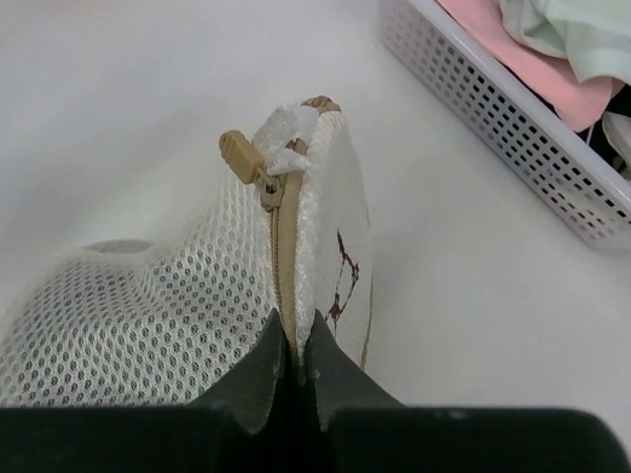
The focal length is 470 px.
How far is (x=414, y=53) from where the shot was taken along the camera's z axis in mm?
409

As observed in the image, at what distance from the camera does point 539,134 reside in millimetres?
339

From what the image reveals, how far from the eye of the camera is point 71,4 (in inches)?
16.65

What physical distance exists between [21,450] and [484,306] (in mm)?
375

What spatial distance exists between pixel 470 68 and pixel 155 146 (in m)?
0.253

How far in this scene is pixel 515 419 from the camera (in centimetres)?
3.4

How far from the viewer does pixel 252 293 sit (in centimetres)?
15.8

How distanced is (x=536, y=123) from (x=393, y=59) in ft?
0.522

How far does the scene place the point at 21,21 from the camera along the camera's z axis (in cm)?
41.1

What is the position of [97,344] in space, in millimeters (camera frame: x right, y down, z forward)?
(-77, 38, 164)

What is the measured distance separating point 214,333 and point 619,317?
0.360 metres

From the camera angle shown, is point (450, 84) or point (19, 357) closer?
point (19, 357)

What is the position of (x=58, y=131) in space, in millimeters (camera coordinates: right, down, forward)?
(-210, -86, 381)

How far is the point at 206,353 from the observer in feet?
0.505

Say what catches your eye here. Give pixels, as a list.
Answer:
- mesh bag (345, 265)

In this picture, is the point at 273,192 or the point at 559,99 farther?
the point at 559,99

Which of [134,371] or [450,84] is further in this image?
[450,84]

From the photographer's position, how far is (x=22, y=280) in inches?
13.34
